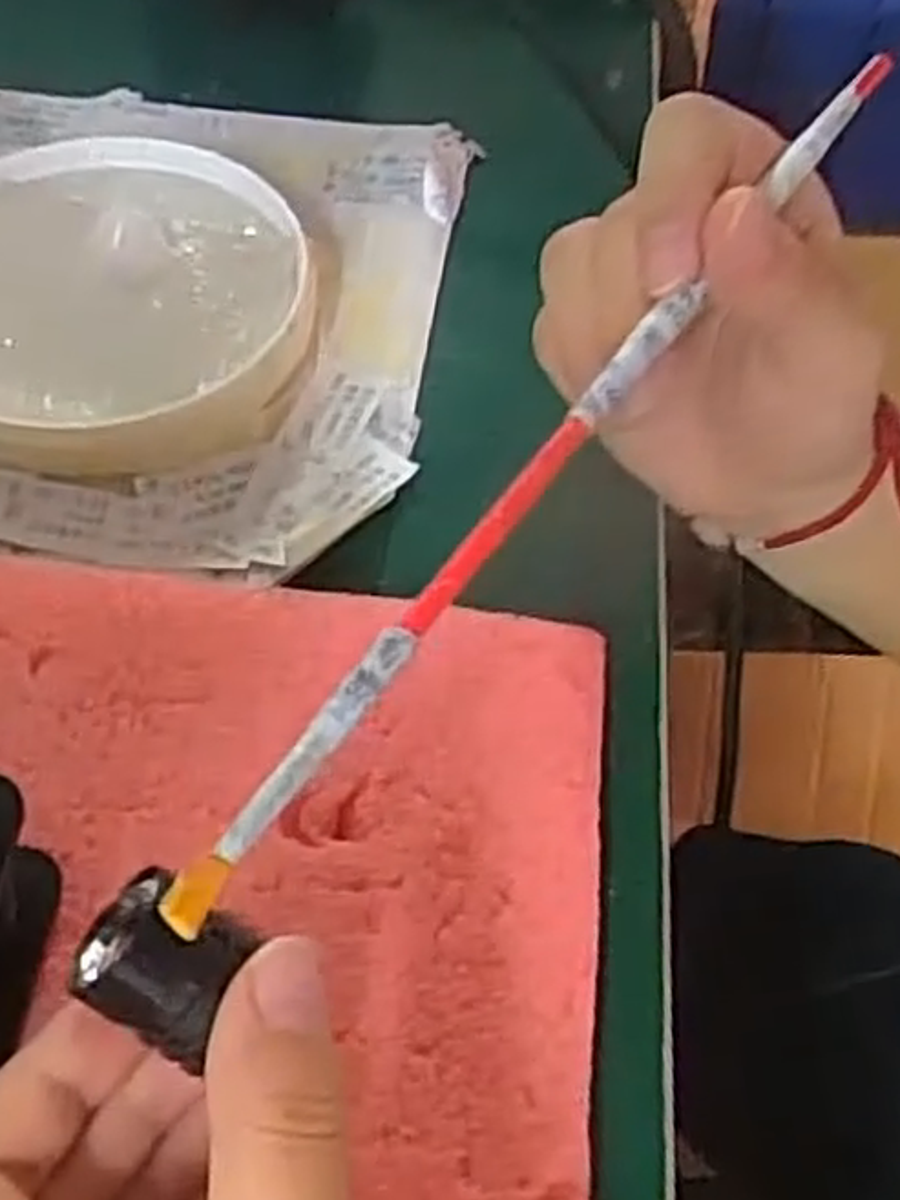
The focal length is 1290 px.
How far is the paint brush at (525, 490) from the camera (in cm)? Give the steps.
Opposite edges: (870, 61), (169, 929)
Physical size across the view ≈ 21.3 cm
Apparent size = √((870 - 169)² + (929 - 61)²) = 1116 px
Distance from the camera = focal length × physical size / apparent size = 1290 × 21.3 / 1116 = 24.6 cm
